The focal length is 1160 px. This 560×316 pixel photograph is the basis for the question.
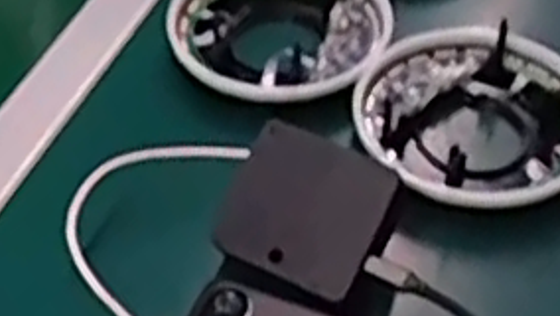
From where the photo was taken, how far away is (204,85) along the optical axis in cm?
67.1

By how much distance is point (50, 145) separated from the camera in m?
0.658

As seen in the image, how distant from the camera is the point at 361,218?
0.550 m

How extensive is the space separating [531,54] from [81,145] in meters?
0.258

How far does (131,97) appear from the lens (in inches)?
26.58

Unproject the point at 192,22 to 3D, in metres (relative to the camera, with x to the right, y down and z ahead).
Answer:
(-0.054, -0.083, 0.707)

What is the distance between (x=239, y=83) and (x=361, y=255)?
0.491 feet

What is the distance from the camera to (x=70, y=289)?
0.561 metres

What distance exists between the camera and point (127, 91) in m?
0.678

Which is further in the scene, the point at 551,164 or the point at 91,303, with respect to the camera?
the point at 551,164

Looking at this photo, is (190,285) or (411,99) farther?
(411,99)

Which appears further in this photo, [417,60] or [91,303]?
[417,60]

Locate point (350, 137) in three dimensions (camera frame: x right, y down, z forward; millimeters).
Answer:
(38, -11, 636)

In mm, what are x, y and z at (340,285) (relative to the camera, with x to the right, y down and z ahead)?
(29, 61, 561)

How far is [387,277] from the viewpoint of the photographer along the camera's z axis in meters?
0.554

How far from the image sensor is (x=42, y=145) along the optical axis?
656mm

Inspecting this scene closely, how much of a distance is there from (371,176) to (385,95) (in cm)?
11.4

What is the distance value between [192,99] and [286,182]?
0.119m

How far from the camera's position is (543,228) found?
0.613m

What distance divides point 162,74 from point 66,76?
0.058m

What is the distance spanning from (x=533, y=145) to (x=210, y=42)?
0.193 m
